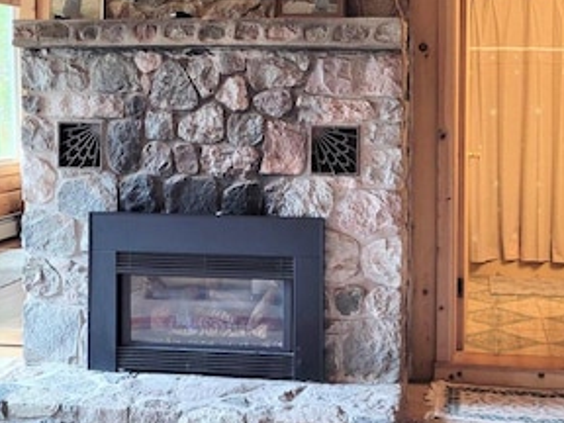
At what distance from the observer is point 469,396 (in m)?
3.02

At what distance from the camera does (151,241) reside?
10.2ft

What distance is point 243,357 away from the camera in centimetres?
309

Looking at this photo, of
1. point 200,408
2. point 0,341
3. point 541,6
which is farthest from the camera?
point 541,6

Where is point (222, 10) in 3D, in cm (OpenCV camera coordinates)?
(-25, -86, 306)

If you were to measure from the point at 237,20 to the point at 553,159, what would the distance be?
2758 millimetres

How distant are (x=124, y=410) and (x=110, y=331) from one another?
1.40 ft

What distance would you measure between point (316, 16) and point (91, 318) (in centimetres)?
159

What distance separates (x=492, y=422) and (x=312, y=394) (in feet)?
2.30

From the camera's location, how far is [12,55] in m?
6.27

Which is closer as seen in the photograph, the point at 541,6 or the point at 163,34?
the point at 163,34

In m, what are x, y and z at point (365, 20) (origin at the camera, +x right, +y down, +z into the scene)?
(0.33, -0.75, 2.75)

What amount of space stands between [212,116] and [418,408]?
1.45 meters

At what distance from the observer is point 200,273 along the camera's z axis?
3.09 meters

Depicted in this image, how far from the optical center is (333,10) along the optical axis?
288 cm

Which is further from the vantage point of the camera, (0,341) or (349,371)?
(0,341)

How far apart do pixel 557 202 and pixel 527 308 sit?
3.16 ft

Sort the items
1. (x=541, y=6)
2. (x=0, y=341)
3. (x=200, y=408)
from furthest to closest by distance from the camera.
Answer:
(x=541, y=6), (x=0, y=341), (x=200, y=408)

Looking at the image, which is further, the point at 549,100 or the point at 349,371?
the point at 549,100

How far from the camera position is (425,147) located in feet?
10.2

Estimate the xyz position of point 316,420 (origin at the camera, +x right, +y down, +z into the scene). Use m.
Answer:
(0.13, 0.75, 2.70)

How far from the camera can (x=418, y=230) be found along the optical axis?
10.4ft

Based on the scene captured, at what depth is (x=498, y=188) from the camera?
15.9 ft
